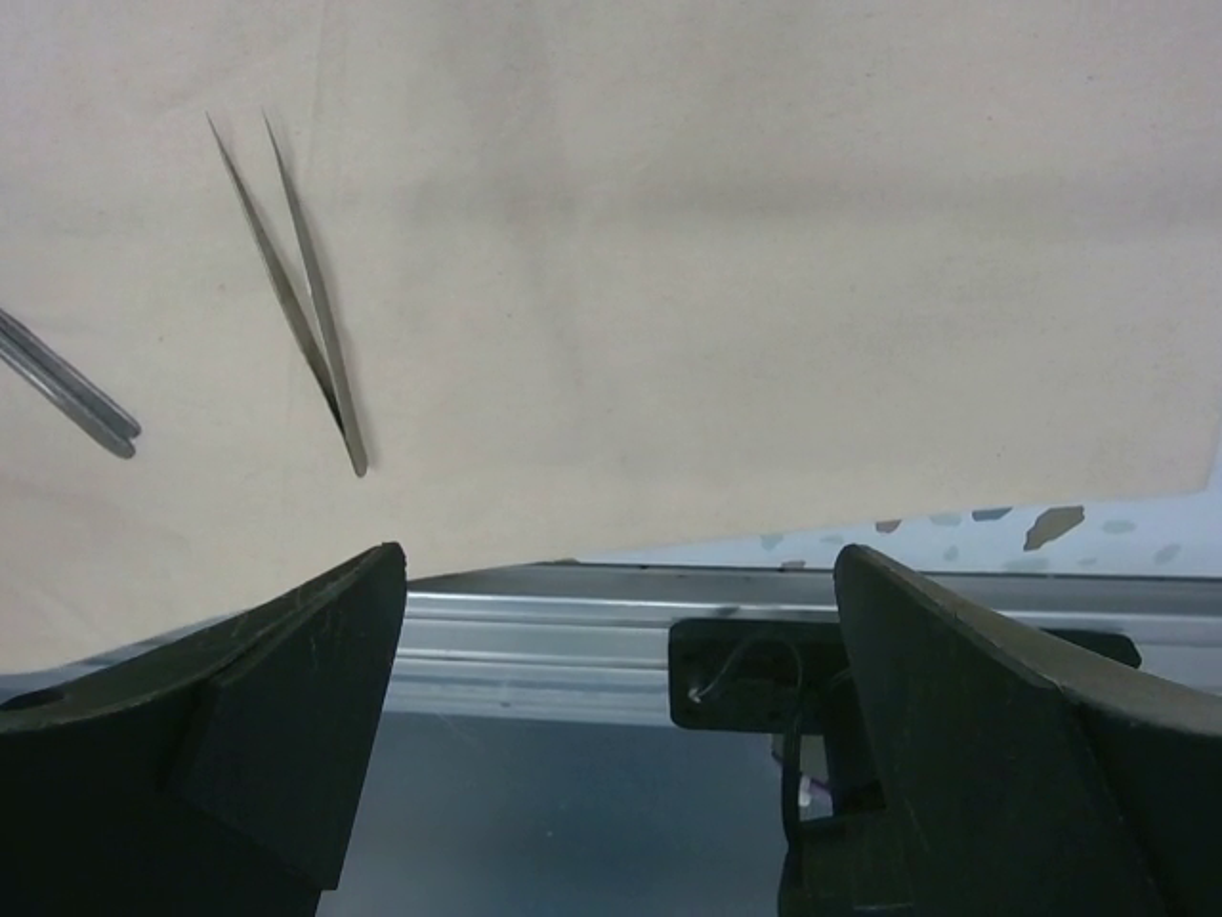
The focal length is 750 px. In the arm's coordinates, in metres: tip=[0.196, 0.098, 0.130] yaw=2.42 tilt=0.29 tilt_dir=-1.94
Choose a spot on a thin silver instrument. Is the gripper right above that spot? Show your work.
Thin silver instrument: at (329, 371)
Spot straight below the gripper: (661, 316)
Gap right in the picture ≈ -0.121 m
Gap up in the picture ≈ -0.026 m
Picture right, in the arm's axes = (cos(yaw), sin(yaw)) = (cos(2.42), sin(2.42)) = (-0.751, 0.661)
Picture up, in the arm's axes = (-sin(yaw), cos(yaw)) = (-0.661, -0.751)
Move = gap right * picture right + gap up * picture up = -0.121 * (-0.751, 0.661) + (-0.026) * (-0.661, -0.751) = (0.108, -0.060) m
New position = tip + move = (0.196, 0.098) + (0.108, -0.060) = (0.304, 0.038) m
Distance to move = sqrt(0.108^2 + (-0.060)^2) = 0.124 m
Lined up (within 0.02 m)? 0.124 >= 0.02, so no
